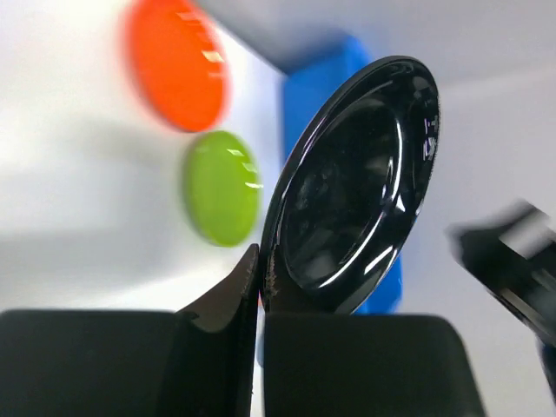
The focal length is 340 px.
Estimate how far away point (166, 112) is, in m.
0.359
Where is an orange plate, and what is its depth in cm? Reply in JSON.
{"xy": [178, 65], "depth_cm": 38.1}
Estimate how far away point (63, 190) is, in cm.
26.6
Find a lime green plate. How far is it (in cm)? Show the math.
Pixel: (221, 186)
Endpoints: (203, 134), (239, 242)
Apparent span = √((239 − 203)² + (242 − 134)²) = 114 px
Actual span ≈ 14.6 cm
Depth = focal length × actual span / apparent span = 340 × 14.6 / 114 = 43.5 cm
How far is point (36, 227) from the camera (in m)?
0.247
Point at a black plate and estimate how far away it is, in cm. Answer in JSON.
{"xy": [346, 203], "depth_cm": 19.4}
